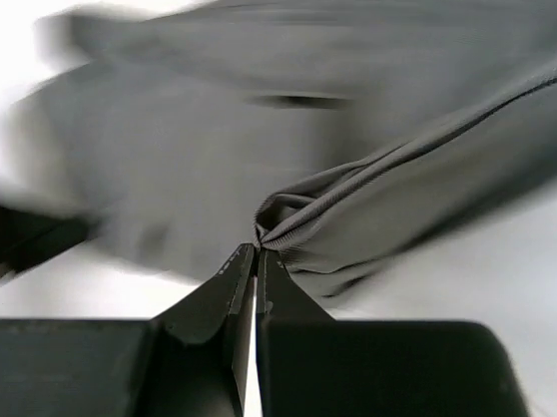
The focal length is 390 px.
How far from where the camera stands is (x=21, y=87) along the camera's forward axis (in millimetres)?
359

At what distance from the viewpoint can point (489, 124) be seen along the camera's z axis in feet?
0.71

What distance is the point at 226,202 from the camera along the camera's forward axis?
0.31 m

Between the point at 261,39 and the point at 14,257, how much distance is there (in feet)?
0.85

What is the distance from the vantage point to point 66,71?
0.34m

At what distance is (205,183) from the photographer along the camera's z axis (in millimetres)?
317

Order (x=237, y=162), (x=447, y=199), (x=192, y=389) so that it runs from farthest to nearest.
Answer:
1. (x=237, y=162)
2. (x=447, y=199)
3. (x=192, y=389)

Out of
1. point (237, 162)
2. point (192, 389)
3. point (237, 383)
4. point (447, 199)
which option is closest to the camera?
point (192, 389)

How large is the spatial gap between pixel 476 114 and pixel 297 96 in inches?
4.54

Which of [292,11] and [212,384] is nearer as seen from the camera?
[212,384]

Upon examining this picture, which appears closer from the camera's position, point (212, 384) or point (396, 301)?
point (212, 384)

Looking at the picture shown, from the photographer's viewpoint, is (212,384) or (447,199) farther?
(447,199)

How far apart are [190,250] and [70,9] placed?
0.22 meters

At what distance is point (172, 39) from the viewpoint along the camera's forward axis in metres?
0.30

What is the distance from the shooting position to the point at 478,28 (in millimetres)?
227

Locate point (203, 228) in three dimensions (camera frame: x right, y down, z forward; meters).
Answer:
(-0.063, 0.017, 0.329)

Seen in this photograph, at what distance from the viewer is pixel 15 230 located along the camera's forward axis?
12.51 inches

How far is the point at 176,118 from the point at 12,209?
158 millimetres

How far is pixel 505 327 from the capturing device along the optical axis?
265mm

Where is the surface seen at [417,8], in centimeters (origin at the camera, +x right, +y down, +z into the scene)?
(8.4, -12.1, 23.6)

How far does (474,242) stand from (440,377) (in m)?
0.26

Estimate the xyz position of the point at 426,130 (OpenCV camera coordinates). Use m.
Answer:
(0.090, -0.048, 0.239)

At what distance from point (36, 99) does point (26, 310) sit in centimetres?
25.3
